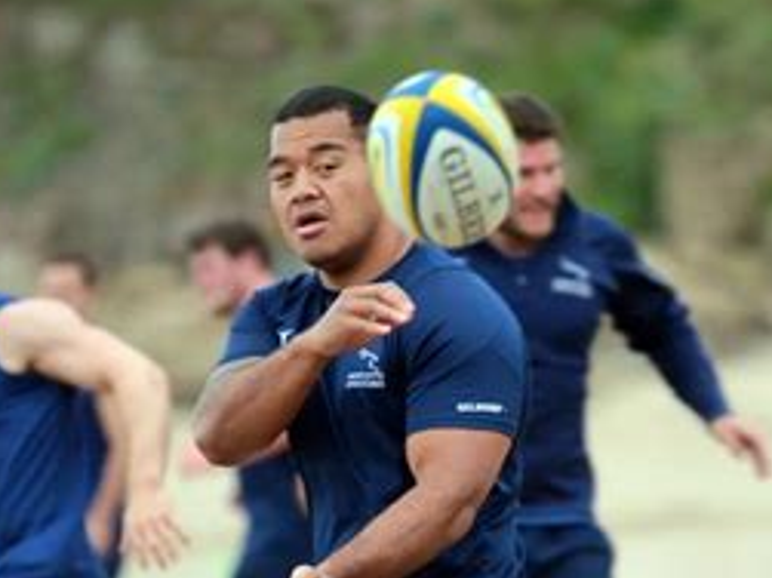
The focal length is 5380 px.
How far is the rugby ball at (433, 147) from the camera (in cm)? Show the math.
Opposite edges: (445, 70), (445, 246)
Real size ≈ 35.3 cm
Size in pixels = 246 − 70 = 176 px
Distance = focal length × real size ÷ size in pixels = 5380 × 35.3 ÷ 176 = 1079.1 cm
